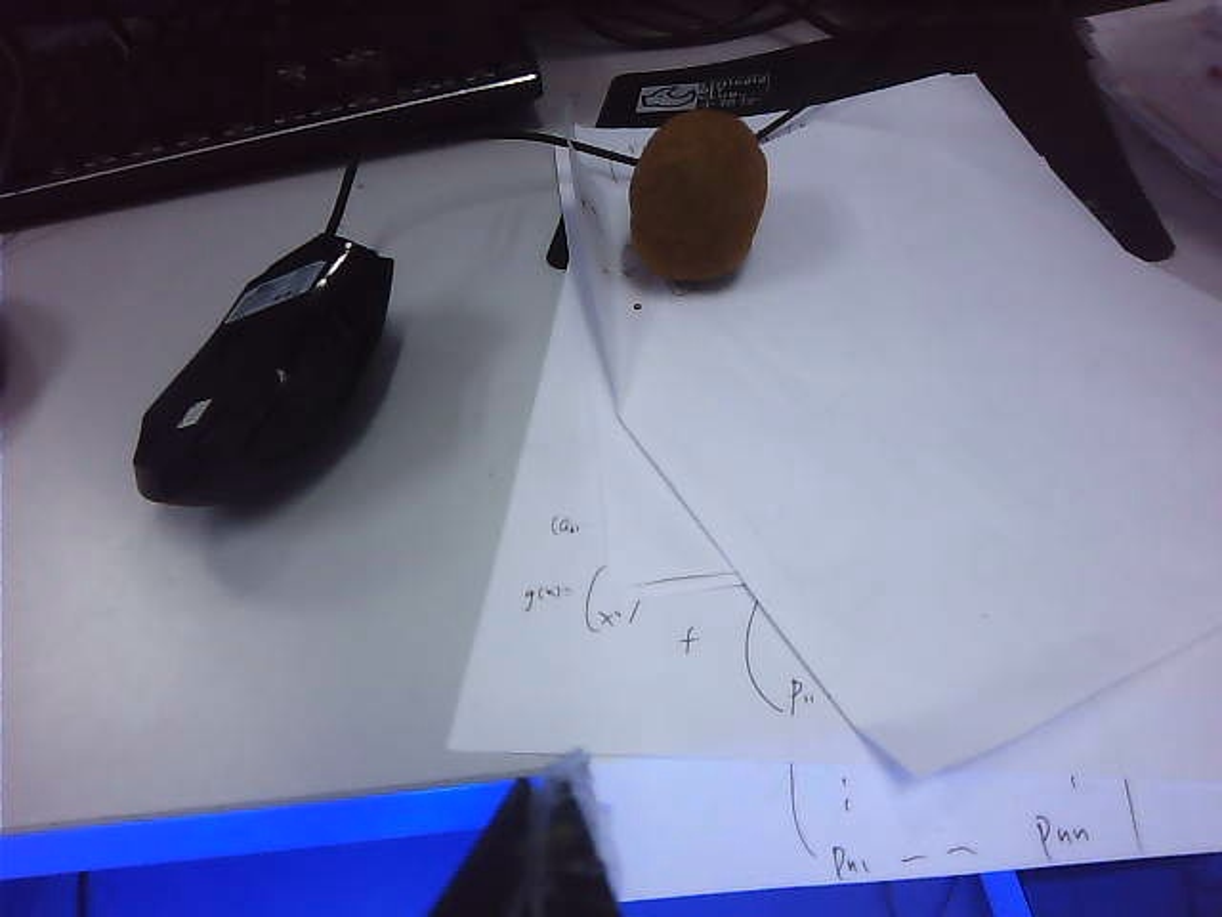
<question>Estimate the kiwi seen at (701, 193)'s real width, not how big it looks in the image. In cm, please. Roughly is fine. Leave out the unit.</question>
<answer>5</answer>
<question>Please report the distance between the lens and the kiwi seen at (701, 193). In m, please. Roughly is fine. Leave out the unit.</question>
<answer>0.31</answer>
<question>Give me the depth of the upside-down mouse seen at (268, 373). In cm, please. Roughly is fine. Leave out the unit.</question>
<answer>26</answer>
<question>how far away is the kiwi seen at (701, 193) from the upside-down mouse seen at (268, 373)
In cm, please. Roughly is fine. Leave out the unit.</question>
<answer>16</answer>
